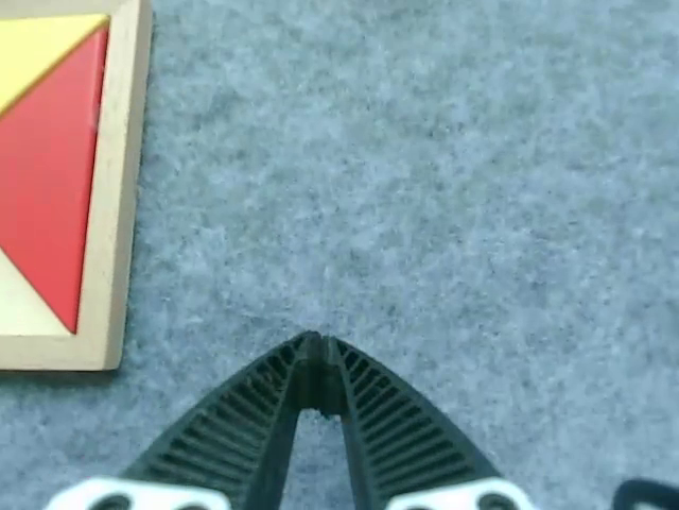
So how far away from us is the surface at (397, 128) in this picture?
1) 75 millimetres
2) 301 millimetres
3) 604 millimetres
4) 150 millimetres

4

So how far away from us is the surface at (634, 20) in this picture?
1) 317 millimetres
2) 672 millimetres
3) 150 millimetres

3

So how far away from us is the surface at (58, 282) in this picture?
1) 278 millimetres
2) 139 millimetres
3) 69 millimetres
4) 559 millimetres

2

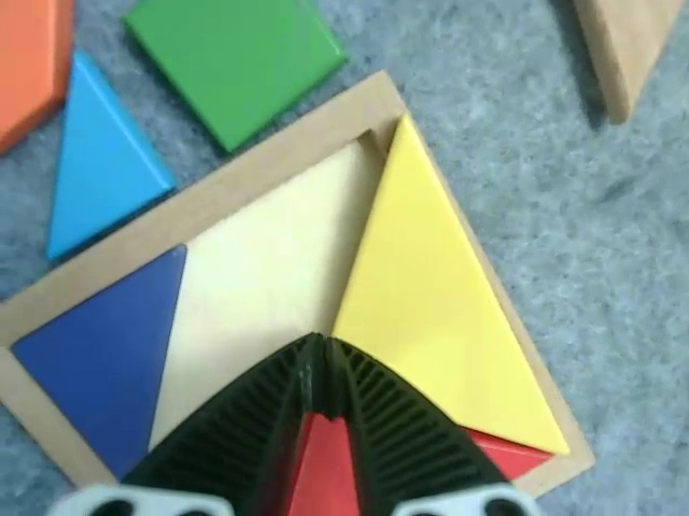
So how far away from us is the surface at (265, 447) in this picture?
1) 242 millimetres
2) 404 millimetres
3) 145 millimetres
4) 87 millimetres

4

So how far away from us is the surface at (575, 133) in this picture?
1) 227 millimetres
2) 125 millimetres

2

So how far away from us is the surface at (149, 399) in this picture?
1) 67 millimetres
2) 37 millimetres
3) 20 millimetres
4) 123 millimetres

4

